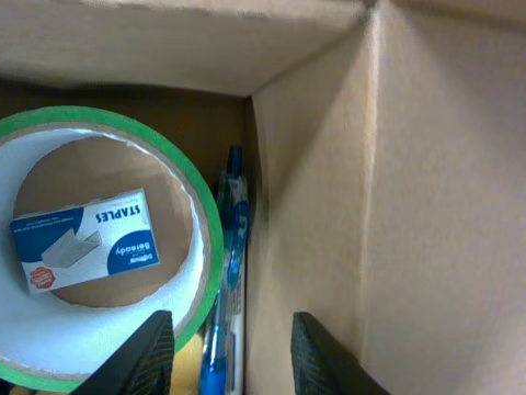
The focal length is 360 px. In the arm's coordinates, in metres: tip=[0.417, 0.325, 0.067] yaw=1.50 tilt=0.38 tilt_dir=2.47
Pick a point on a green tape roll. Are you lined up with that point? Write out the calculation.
Green tape roll: at (33, 119)
Going straight down, the gripper lands at: (214, 285)
Gap right in the picture ~ -0.054 m
Gap up in the picture ~ 0.055 m
Picture right, in the arm's axes = (cos(yaw), sin(yaw)) = (cos(1.50), sin(1.50)) = (0.071, 0.997)
Picture up, in the arm's axes = (-sin(yaw), cos(yaw)) = (-0.997, 0.071)
Move = gap right * picture right + gap up * picture up = -0.054 * (0.071, 0.997) + 0.055 * (-0.997, 0.071) = (-0.059, -0.050) m
Target = tip + move = (0.417, 0.325) + (-0.059, -0.050) = (0.358, 0.275) m
Distance to move = sqrt((-0.059)**2 + (-0.050)**2) = 0.077 m
Lined up (within 0.02 m)? 0.077 >= 0.02, so no
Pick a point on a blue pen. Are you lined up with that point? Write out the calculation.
Blue pen: at (232, 204)
Going straight down, the gripper lands at: (214, 285)
Gap right in the picture ~ 0.011 m
Gap up in the picture ~ 0.025 m
Picture right, in the arm's axes = (cos(yaw), sin(yaw)) = (cos(1.50), sin(1.50)) = (0.071, 0.997)
Picture up, in the arm's axes = (-sin(yaw), cos(yaw)) = (-0.997, 0.071)
Move = gap right * picture right + gap up * picture up = 0.011 * (0.071, 0.997) + 0.025 * (-0.997, 0.071) = (-0.024, 0.013) m
Target = tip + move = (0.417, 0.325) + (-0.024, 0.013) = (0.393, 0.338) m
Distance to move = sqrt((-0.024)**2 + 0.013**2) = 0.027 m
Lined up (within 0.02 m)? 0.027 >= 0.02, so no
